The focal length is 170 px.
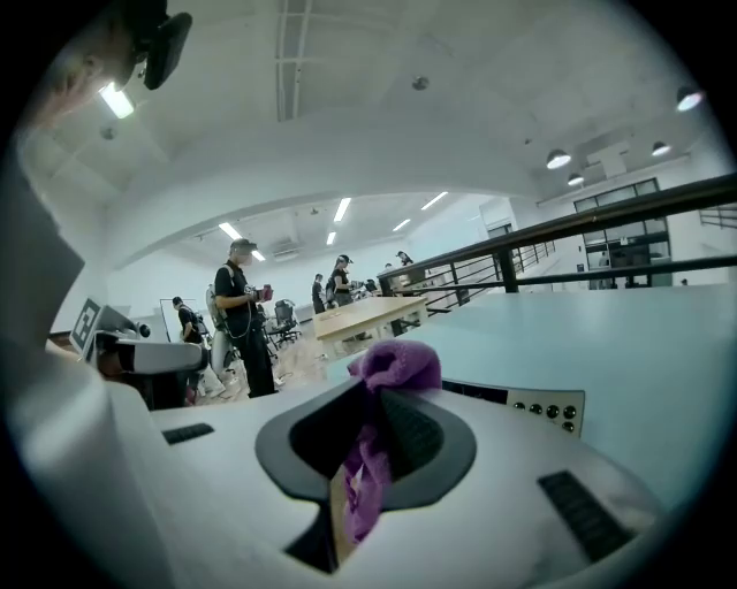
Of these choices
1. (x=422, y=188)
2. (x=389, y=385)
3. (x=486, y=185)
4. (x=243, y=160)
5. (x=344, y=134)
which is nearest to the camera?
(x=389, y=385)

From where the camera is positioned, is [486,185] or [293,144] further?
[486,185]

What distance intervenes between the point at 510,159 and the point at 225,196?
5.667 m

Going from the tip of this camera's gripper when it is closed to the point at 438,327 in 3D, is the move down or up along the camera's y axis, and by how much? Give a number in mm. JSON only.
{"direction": "down", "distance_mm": 80}

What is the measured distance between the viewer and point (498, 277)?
3215mm

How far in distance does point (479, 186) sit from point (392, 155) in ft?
6.670

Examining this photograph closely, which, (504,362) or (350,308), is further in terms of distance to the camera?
(350,308)

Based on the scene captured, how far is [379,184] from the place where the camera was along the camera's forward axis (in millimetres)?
2190

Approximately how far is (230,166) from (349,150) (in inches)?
60.98

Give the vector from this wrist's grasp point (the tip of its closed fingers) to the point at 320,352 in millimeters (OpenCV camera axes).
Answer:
(-891, 1065, 2873)

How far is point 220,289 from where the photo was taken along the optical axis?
4.441ft

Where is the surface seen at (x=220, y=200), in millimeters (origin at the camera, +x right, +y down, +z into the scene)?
(-1708, -1032, 1480)

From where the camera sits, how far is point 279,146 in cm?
168.0

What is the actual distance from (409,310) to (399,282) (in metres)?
0.998

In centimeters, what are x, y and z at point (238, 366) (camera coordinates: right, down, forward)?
(-292.0, 168.1, 314.1)

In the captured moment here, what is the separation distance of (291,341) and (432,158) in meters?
5.248

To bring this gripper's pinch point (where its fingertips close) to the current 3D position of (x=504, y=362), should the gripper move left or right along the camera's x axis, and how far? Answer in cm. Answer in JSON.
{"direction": "right", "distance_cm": 28.4}

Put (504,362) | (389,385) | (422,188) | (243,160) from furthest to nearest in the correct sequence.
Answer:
1. (422,188)
2. (243,160)
3. (504,362)
4. (389,385)

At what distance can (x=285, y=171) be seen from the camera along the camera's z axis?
1.739m

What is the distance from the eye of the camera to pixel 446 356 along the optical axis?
0.403m

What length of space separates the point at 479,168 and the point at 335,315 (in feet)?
12.917

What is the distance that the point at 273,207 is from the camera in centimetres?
183.3

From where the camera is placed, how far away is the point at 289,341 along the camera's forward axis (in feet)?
14.846

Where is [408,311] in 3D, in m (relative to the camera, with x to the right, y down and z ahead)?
(0.265, 0.141, 1.189)

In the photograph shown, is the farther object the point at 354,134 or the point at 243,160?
the point at 354,134

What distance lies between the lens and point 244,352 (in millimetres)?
1416

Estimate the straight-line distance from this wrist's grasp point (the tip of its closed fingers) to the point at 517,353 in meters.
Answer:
0.386
